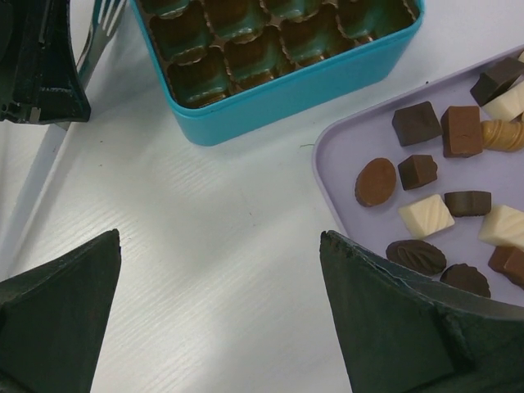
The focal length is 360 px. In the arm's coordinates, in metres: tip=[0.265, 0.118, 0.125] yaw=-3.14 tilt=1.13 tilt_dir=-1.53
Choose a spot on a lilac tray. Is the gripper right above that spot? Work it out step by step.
Lilac tray: pixel (521, 175)
Spot straight below the gripper: (232, 257)
Offset right in the image ~ 0.209 m
Offset up in the image ~ 0.056 m
Image right, in the arm's axes = (cos(yaw), sin(yaw)) = (cos(-3.14), sin(-3.14)) = (-1.000, -0.002)
Image up, in the arm's axes = (-sin(yaw), cos(yaw)) = (0.002, -1.000)
Move = offset right * image right + offset up * image up = 0.209 * (-1.000, -0.002) + 0.056 * (0.002, -1.000) = (-0.209, -0.056) m
Target = tip + move = (0.265, 0.118) + (-0.209, -0.056) = (0.056, 0.062) m
Distance to move = sqrt((-0.209)**2 + (-0.056)**2) = 0.216 m
Lined up (within 0.02 m)? 0.216 >= 0.02, so no
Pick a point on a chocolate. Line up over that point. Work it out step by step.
Chocolate: pixel (512, 262)
Spot straight below the gripper: (232, 257)
Offset right in the image ~ 0.182 m
Offset up in the image ~ -0.006 m
Image right, in the arm's axes = (cos(yaw), sin(yaw)) = (cos(-3.14), sin(-3.14)) = (-1.000, -0.002)
Image up, in the arm's axes = (-sin(yaw), cos(yaw)) = (0.002, -1.000)
Move = offset right * image right + offset up * image up = 0.182 * (-1.000, -0.002) + (-0.006) * (0.002, -1.000) = (-0.182, 0.006) m
Target = tip + move = (0.265, 0.118) + (-0.182, 0.006) = (0.083, 0.124) m
Distance to move = sqrt((-0.182)**2 + 0.006**2) = 0.182 m
Lined up to begin with (within 0.02 m)? 0.182 >= 0.02, so no
